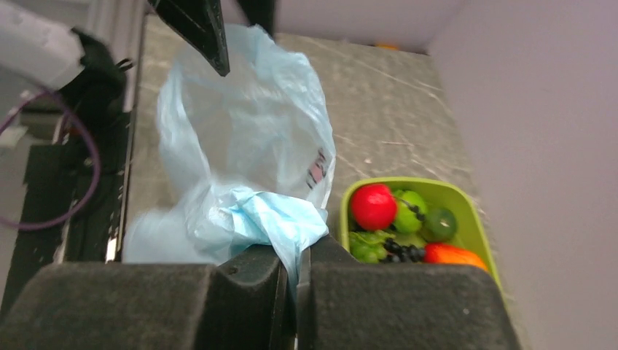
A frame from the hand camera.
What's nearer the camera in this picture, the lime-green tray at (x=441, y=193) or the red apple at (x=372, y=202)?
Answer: Looks like the red apple.
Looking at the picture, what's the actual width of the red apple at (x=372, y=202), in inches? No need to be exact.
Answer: 3 inches wide.
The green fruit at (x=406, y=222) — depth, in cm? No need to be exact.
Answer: About 54 centimeters from the camera.
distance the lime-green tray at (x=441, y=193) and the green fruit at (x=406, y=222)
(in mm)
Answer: approx 114 millimeters
